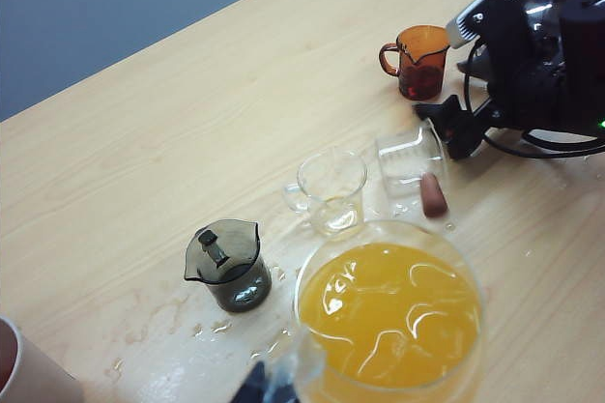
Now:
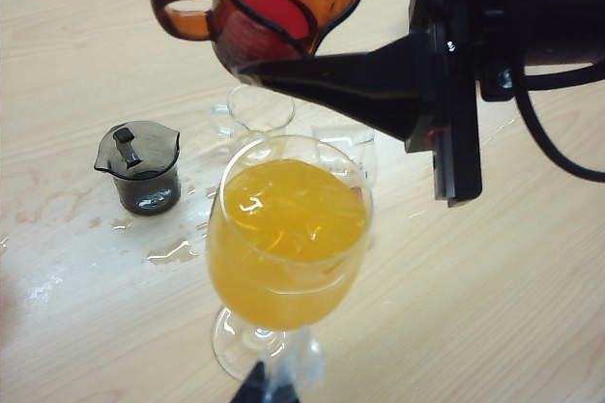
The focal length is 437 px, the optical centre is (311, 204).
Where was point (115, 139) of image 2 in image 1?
[201, 243]
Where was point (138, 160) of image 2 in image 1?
[226, 257]
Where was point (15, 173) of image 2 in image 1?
[120, 295]
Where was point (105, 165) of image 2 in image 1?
[195, 273]
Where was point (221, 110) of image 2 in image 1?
[293, 189]
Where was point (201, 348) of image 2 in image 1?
out of view
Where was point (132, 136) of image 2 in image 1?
[215, 237]
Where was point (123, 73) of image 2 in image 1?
[199, 175]
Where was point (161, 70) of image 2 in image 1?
[233, 161]
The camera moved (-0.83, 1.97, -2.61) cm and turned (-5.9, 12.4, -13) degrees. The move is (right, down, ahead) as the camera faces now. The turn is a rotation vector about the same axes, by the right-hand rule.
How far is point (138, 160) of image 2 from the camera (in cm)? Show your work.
Same point in image 1: (226, 257)
Lens distortion: small
Without the rotation = (226, 257) rotated by (5.9, -12.4, 13) degrees = (118, 181)
Parallax in y = 181 - 160 = 21 px
Pixels from centre = 181 - 204 = -23 px
Depth = (focal length * move down - pixels from centre * move ahead) / parallax = (437 * 1.97 - (-23) * (-2.61)) / 21 = (860.89 - 60.03) / 21 = 800.86 / 21 = 38.1 cm
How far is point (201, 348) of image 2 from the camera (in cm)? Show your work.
Same point in image 1: out of view, so can't triangulate
Depth by eye: about 33.3 cm
